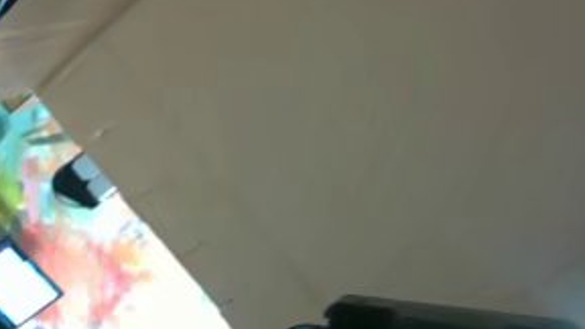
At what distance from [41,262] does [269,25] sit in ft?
7.01

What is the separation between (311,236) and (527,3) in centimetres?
41.2

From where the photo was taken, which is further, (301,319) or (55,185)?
(55,185)

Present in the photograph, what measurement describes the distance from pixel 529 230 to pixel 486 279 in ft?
0.29

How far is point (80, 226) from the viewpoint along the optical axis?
265.2cm

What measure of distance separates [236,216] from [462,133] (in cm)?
33.2

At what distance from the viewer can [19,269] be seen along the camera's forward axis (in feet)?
8.39

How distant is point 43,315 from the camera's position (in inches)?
107.90

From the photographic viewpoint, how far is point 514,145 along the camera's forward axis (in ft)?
3.12

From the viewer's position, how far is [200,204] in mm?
994

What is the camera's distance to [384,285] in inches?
39.94

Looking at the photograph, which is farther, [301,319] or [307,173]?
[301,319]

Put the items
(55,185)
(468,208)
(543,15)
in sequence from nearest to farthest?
(543,15) → (468,208) → (55,185)

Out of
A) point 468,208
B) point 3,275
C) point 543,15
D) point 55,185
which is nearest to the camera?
point 543,15

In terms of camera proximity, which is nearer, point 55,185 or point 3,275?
point 55,185

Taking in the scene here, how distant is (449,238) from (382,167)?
140 mm

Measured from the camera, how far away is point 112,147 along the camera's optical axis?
0.97m

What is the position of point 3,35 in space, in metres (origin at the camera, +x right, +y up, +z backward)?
(-0.251, 0.114, -0.543)

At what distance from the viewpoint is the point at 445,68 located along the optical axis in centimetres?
92.7

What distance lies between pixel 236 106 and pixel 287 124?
0.08m

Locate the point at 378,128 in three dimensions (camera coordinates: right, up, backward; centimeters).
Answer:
(11.2, 4.8, -95.2)

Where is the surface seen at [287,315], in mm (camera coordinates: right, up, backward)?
(-11, -236, -1038)

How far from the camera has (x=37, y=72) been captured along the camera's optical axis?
2.668ft
